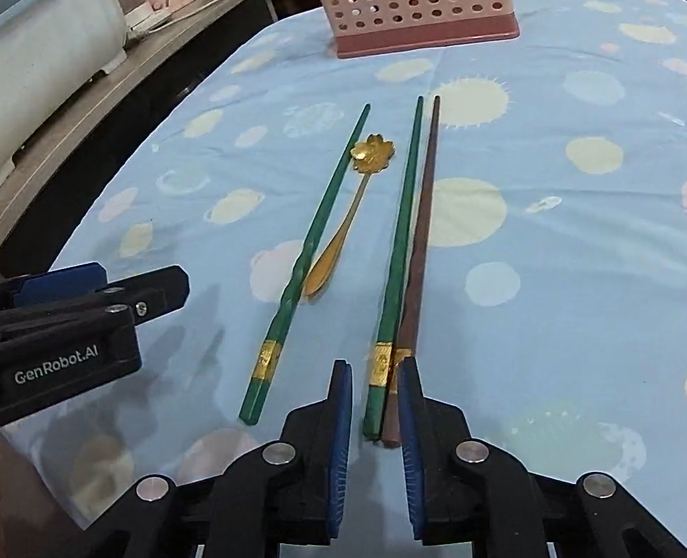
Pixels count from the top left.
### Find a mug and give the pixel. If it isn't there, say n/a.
n/a

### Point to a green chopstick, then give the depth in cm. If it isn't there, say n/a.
(399, 249), 20.1 cm

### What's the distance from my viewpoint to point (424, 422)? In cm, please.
8.9 cm.

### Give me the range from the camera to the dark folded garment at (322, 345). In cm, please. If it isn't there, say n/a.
n/a

